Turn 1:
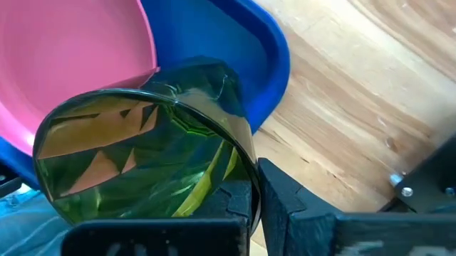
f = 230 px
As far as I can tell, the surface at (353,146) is 25.4 cm from the camera.
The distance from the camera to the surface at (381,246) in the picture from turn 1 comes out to 3.6 cm.
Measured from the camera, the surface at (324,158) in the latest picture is 26.4 cm away.
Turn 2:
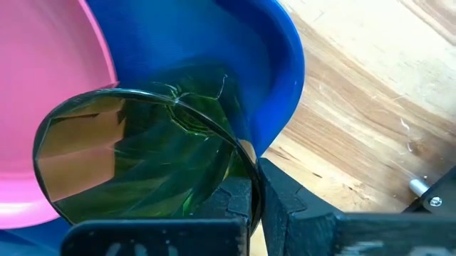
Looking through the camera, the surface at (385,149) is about 21.5 cm away.
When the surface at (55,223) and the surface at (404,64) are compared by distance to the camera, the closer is the surface at (404,64).
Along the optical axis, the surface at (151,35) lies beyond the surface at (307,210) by 12.1 cm.
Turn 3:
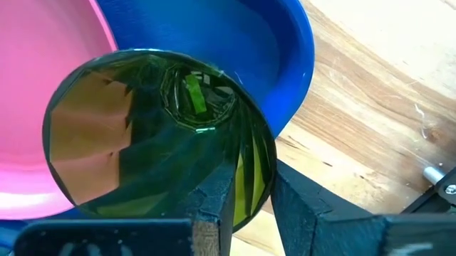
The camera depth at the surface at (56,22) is 17.4 cm.
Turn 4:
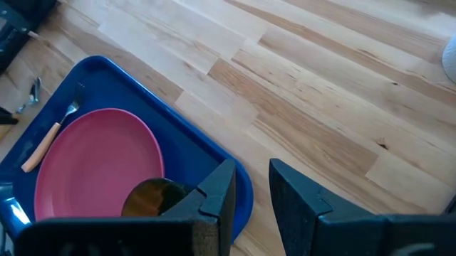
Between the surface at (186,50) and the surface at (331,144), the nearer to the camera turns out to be the surface at (331,144).
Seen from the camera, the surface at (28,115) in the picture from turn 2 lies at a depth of 20.4 cm.
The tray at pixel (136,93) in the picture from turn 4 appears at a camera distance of 43.8 cm.
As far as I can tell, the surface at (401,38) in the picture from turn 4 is 32.4 cm from the camera.
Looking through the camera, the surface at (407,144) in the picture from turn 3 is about 21.2 cm away.
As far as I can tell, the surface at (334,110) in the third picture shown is 20.1 cm from the camera.
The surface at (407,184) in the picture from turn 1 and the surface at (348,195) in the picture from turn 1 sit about 6.0 cm from each other.
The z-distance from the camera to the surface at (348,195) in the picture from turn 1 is 27.1 cm.
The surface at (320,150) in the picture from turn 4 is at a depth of 32.3 cm.
